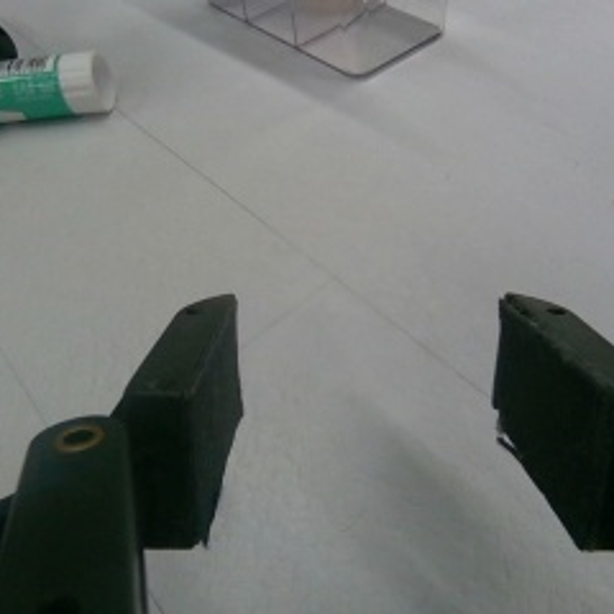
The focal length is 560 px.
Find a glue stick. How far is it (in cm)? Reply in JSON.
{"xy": [55, 85], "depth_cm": 23.3}
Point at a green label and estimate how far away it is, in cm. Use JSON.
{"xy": [1, 93], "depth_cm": 23.5}
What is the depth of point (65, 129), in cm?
24.5
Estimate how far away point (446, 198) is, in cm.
19.5
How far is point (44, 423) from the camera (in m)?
0.156
